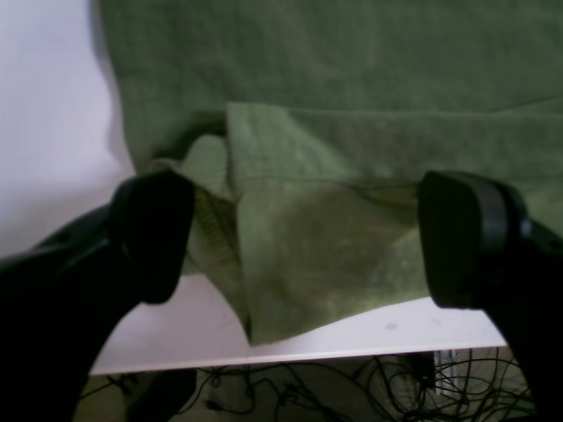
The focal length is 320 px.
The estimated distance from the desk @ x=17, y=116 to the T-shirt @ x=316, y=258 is 151 mm.
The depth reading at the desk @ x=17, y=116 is 155 mm.
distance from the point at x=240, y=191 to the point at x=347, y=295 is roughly 53 mm
